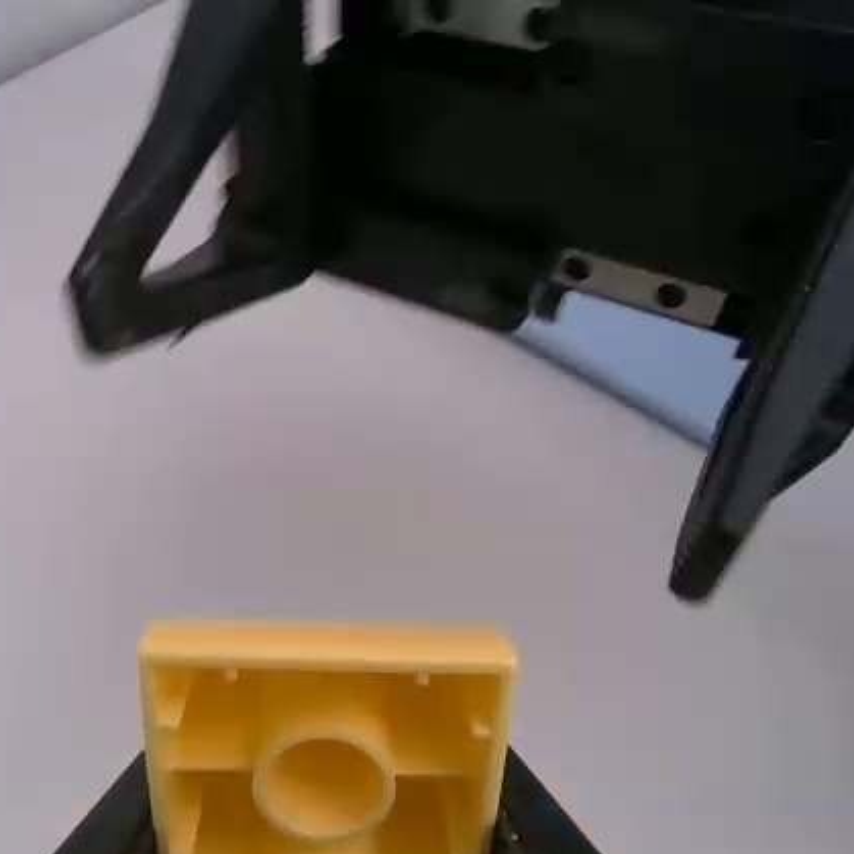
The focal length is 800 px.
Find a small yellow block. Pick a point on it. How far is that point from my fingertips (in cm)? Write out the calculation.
Where the fingertips would meet: pixel (321, 785), depth ~ 9.5 cm
Small yellow block: pixel (325, 759), depth ~ 7.9 cm
Forward = object depth - fingertip depth = 7.9 - 9.5 = -1.6 cm
Right of the fingertips ~ 0.0 cm
Down from the fingertips ~ -0.8 cm
Total distance = sqrt(forward**2 + right**2 + down**2) = sqrt((-1.6)**2 + 0.0**2 + (-0.8)**2) = 1.8 cm
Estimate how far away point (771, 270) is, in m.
0.14
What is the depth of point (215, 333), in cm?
43.4
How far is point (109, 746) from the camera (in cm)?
29.3
